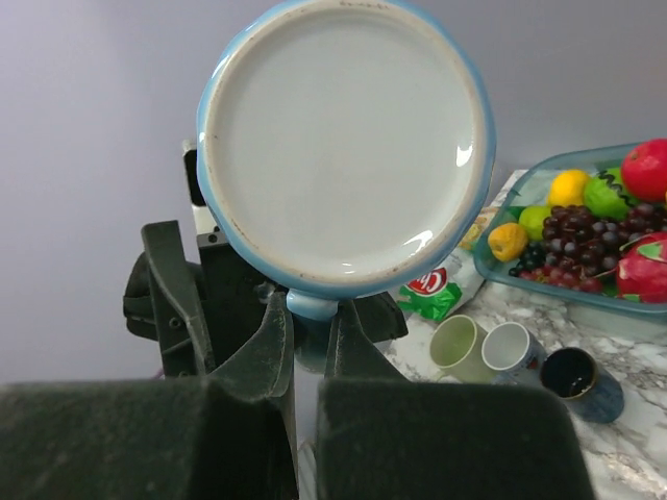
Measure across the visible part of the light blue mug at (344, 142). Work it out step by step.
True size ≈ 7.5 cm
Edges: (210, 209), (478, 76)
Apparent size = √((478 - 210)² + (209 - 76)²) = 299 px
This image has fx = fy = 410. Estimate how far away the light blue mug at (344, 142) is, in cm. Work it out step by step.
Depth = focal length × true size / apparent size = 410 × 7.5 / 299 = 10.3 cm
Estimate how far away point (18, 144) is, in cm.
62.9
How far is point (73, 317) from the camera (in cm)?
69.3
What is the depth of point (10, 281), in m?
0.655
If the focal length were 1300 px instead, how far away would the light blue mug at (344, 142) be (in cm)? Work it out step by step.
Depth = focal length × true size / apparent size = 1300 × 7.5 / 299 = 32.6 cm
